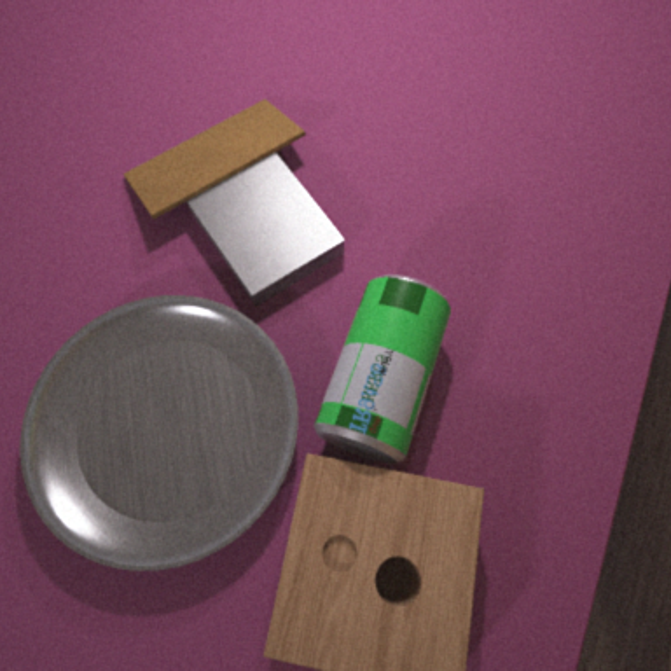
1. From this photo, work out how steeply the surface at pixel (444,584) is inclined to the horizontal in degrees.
Around 0 degrees
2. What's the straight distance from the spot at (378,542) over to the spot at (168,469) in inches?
Around 6 inches
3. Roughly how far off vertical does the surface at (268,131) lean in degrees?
Around 71 degrees
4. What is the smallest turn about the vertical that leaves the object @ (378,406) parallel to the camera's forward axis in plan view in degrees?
Around 21 degrees
